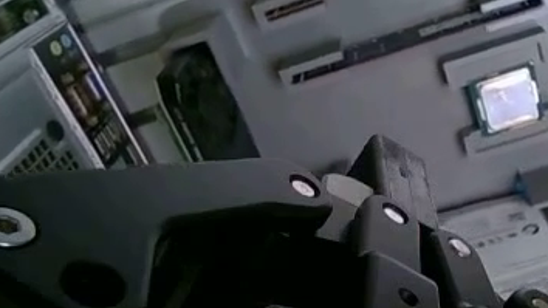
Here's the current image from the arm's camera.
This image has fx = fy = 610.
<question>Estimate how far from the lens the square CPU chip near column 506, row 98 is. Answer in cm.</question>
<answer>34.4 cm</answer>
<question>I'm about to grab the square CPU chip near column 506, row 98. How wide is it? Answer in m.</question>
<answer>0.036 m</answer>
